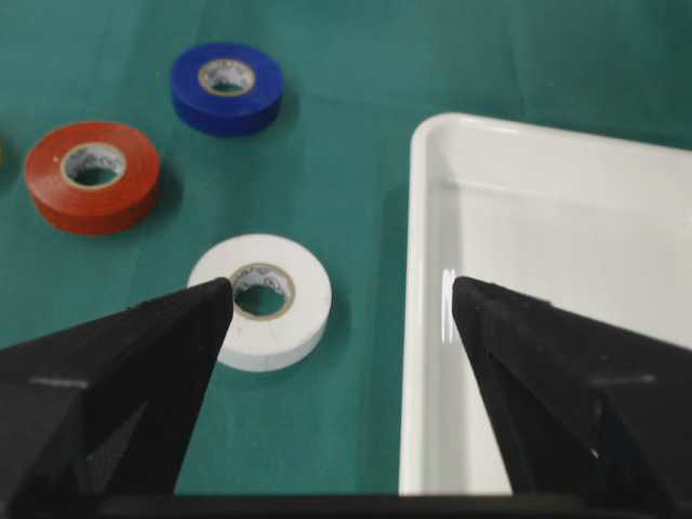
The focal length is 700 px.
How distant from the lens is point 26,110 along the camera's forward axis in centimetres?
44.8

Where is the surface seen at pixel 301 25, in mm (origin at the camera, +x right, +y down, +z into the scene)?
(-31, -188, 539)

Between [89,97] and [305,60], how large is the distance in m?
0.15

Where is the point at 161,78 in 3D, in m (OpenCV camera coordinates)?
(-0.124, -0.132, 0.483)

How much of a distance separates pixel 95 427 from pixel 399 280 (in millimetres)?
322

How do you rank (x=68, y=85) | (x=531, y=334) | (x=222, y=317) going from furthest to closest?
1. (x=68, y=85)
2. (x=222, y=317)
3. (x=531, y=334)

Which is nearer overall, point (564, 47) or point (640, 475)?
point (640, 475)

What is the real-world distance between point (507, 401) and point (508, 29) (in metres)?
0.51

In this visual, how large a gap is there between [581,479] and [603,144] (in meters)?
0.36

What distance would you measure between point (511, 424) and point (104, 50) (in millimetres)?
454

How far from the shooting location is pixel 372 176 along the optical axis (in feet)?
1.49

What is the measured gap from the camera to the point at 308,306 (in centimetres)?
36.9

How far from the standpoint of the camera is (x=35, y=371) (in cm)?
9.3

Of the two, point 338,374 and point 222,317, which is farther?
point 338,374

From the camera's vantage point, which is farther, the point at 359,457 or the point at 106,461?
the point at 359,457

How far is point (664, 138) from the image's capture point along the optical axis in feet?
1.70

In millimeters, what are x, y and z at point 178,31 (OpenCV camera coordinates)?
(-119, -174, 515)

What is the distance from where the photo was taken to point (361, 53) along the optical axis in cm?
52.9

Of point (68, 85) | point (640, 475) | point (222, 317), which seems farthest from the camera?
point (68, 85)

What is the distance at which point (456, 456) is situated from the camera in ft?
1.13

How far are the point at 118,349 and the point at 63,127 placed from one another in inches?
13.93

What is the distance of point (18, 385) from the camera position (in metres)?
0.09

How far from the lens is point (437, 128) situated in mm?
433
